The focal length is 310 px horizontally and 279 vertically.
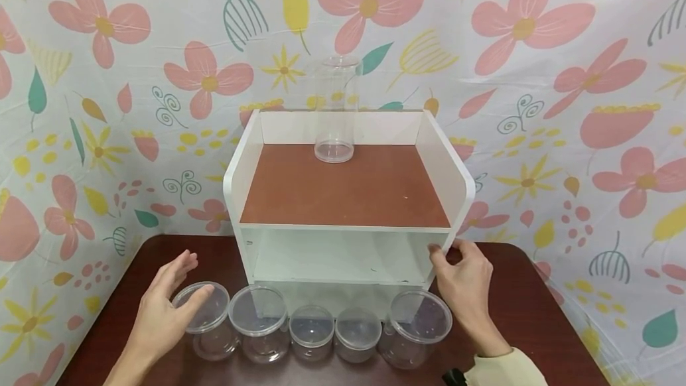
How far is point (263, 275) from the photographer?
54.5 cm

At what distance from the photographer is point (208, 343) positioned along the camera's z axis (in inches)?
23.54

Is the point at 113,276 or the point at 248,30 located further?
the point at 113,276

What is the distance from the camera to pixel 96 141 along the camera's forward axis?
23.16 inches

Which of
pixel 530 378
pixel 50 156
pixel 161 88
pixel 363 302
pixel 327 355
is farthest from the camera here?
pixel 363 302

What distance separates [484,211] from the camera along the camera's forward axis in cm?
78.1

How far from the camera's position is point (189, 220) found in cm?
79.2

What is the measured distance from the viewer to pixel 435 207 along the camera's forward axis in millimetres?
493

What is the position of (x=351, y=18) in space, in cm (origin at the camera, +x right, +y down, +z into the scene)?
(1.1, -28.9, 49.5)

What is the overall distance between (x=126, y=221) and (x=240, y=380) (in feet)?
1.56

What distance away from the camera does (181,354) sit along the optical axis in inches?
22.09

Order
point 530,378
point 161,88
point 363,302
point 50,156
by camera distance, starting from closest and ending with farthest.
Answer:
point 530,378, point 50,156, point 161,88, point 363,302

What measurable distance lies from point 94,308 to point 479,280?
73.2 centimetres

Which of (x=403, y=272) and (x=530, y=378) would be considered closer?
(x=530, y=378)

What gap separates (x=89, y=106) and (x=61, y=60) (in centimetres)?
9.3

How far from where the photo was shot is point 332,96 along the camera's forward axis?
0.58 meters

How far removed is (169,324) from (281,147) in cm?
39.8

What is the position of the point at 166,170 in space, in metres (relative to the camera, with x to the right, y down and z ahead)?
(-0.396, -0.057, 0.673)

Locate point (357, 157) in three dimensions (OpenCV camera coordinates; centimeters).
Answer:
(2.5, -7.5, 62.0)

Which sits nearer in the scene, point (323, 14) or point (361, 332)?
point (323, 14)

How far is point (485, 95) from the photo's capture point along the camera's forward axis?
565 mm

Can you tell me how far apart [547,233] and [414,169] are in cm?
45.2

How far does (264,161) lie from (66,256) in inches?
14.92
